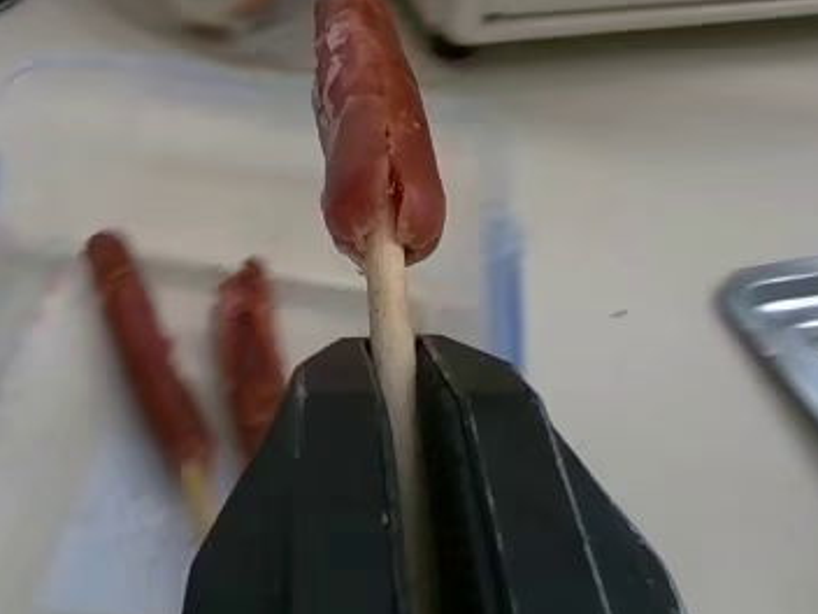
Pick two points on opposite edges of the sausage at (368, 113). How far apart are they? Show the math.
Physical size: about 1.6 cm
Edges: (317, 117), (424, 109)
Apparent size = sqrt((424 - 317)^2 + (117 - 109)^2) = 107 px
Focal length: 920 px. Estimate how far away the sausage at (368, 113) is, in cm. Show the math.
Depth = focal length * physical size / apparent size = 920 * 1.6 / 107 = 13.8 cm
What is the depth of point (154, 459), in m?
0.223
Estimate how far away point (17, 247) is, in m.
0.270
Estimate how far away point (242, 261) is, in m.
0.266
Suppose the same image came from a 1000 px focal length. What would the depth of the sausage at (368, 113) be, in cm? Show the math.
Depth = focal length * physical size / apparent size = 1000 * 1.6 / 107 = 15.0 cm
